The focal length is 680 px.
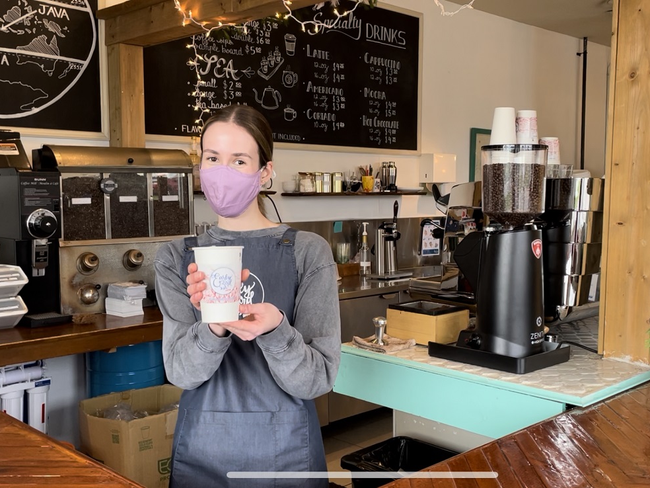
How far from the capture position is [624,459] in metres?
1.39

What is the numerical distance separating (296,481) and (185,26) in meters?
2.61

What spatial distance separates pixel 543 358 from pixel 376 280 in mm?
2836

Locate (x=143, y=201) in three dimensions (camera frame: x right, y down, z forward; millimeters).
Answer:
(-965, -226, 3593)

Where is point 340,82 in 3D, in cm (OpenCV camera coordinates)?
(12, -122, 514)

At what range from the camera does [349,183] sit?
5.15 meters

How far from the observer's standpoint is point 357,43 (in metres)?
5.24

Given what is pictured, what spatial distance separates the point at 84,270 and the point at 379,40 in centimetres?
310

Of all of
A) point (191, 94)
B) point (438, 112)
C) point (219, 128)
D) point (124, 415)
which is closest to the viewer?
point (219, 128)

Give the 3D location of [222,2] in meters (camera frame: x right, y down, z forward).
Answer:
(-0.49, -1.17, 3.28)

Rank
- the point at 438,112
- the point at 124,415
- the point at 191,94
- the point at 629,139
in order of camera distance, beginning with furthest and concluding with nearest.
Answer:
the point at 438,112
the point at 191,94
the point at 124,415
the point at 629,139

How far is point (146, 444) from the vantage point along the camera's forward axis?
3.09 m

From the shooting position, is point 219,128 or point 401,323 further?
point 401,323

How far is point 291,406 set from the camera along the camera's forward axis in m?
1.57

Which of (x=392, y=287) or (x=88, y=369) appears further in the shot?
(x=392, y=287)

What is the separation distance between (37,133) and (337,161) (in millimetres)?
2240

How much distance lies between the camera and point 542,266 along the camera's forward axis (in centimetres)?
211

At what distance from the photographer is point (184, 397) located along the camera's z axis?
5.33 ft

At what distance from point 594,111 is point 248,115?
6899 mm

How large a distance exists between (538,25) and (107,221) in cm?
501

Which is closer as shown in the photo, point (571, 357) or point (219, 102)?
point (571, 357)

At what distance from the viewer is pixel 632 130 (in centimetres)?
209

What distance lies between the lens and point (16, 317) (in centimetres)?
308
